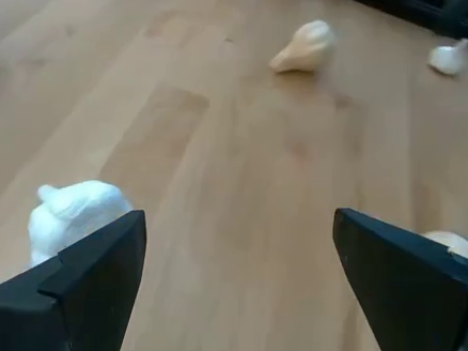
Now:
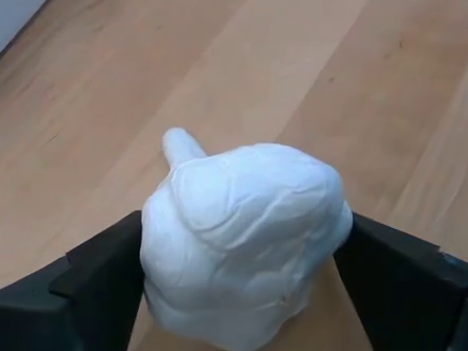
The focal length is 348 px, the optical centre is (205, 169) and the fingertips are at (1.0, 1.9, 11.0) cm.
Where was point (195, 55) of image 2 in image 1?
[31, 151]
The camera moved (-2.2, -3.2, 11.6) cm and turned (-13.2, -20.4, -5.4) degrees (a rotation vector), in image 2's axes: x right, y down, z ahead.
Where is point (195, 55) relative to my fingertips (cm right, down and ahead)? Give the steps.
Same point in image 1: (31, 151)
Lens distortion: small
Without the rotation = (31, 151) rotated by (13.2, 20.4, 5.4) degrees = (170, 64)
Disparity in x = 170 − 195 = -25 px
Pixels from centre = 170 − 205 = -35 px
Depth = (focal length × move right − pixels from centre × move ahead) / disparity = (348 × (-2.2) − (-35) × 11.6) / (-25) = (-765.6 − (-406)) / (-25) = -359.6 / (-25) = 14.4 cm
Right of the camera = (x − centre x) × depth / focal length = (195 − 205) × 14.4 / 348 = -0.4 cm
Down from the camera = (y − centre y) × depth / focal length = (55 − 169) × 14.4 / 348 = -4.7 cm
Offset = (right, down, depth) − fingertips = (-0.4, -4.7, 14.4) − (1.0, 1.9, 11.0) = (-1.4, -6.6, 3.4) cm
If I closed now, would that point be between the fingertips? no
